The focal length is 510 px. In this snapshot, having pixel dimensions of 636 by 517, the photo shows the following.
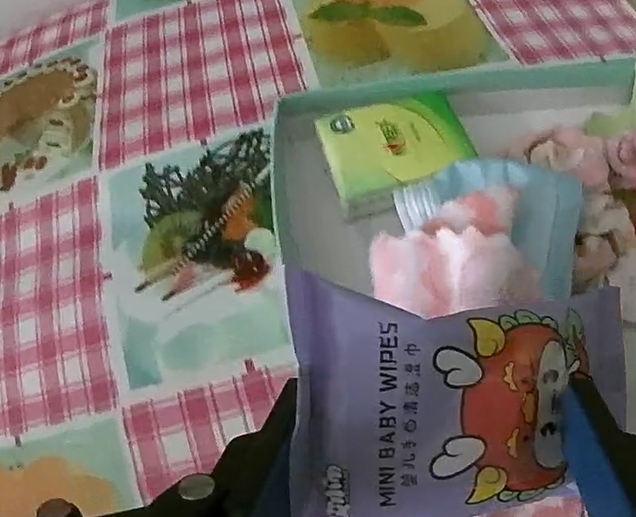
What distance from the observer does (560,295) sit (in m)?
0.171

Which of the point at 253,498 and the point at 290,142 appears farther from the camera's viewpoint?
the point at 290,142

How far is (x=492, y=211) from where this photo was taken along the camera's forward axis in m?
0.162

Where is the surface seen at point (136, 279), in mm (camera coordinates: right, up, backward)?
(-84, -9, -222)

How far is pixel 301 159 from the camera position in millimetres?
236

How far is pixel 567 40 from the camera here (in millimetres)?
269

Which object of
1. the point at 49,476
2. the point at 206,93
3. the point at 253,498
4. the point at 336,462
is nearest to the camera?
the point at 253,498

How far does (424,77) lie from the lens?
0.725 feet

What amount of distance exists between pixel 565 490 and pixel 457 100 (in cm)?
18.7

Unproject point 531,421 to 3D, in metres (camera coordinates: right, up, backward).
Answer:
(0.047, -0.037, -0.103)

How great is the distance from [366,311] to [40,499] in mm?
184

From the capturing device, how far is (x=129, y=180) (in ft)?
0.807

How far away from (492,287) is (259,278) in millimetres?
107

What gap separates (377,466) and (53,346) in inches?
6.98

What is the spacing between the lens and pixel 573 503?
143 mm

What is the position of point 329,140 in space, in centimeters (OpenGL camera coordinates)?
(0.4, 5.0, -21.4)

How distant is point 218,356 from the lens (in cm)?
20.3

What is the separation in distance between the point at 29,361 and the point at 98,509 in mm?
76

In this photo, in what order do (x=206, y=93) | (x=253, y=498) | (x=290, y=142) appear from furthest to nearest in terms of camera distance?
1. (x=206, y=93)
2. (x=290, y=142)
3. (x=253, y=498)

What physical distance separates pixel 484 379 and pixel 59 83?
1.010 ft

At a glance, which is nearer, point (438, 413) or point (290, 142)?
point (438, 413)

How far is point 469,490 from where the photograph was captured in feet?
0.330

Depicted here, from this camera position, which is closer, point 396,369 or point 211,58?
point 396,369
